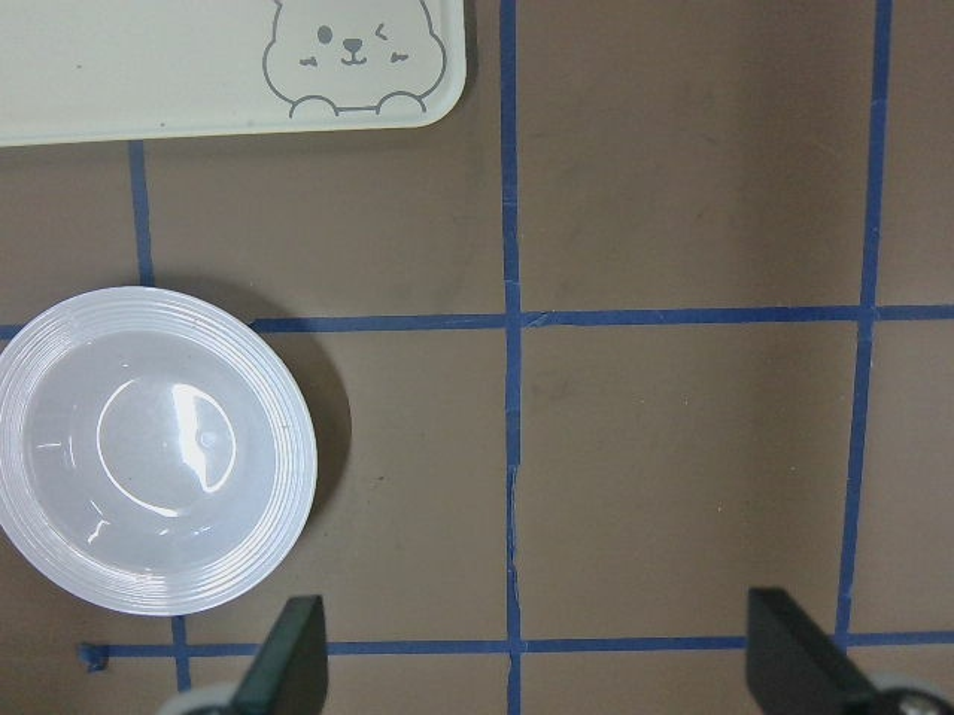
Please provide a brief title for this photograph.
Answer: Tableware on a Taped Grid
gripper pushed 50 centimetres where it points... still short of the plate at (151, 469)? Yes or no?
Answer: No.
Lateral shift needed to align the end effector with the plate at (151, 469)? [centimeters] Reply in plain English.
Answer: From here, 24.2 centimetres to the left.
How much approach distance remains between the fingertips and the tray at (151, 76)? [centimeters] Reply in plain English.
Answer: 30.8 centimetres more.
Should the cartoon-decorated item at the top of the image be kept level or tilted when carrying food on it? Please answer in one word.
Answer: Level
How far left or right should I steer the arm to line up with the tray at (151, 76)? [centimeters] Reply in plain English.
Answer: Something like 22.4 centimetres to the left.
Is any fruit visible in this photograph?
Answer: No, there is no fruit in view.
